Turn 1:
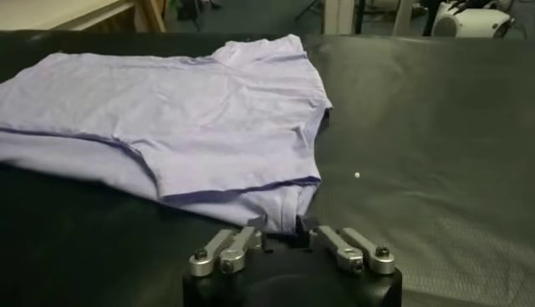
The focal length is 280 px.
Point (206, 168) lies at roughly 28.1 cm from the camera.
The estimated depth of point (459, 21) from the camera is 215.0 cm.
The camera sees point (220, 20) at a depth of 337.9 cm.
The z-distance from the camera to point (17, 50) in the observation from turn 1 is 61.1 cm.
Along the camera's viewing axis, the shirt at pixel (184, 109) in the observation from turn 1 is 37.6 cm out.
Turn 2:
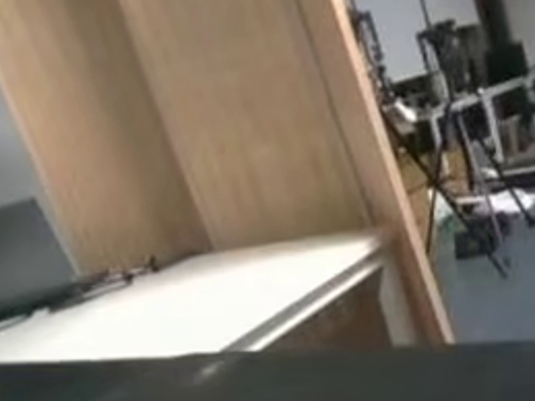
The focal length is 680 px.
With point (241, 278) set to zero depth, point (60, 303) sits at 39.4 cm.
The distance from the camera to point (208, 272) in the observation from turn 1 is 14.9 cm.
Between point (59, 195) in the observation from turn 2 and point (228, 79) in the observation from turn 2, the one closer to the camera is point (228, 79) in the observation from turn 2.
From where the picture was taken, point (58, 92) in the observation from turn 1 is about 43.8 cm away.
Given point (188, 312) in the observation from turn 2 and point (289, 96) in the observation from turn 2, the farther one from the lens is point (289, 96) in the observation from turn 2.
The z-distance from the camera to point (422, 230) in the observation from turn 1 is 23.3 cm.
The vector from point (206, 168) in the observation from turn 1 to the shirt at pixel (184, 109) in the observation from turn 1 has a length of 13.4 cm.
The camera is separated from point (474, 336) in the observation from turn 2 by 271.0 cm.
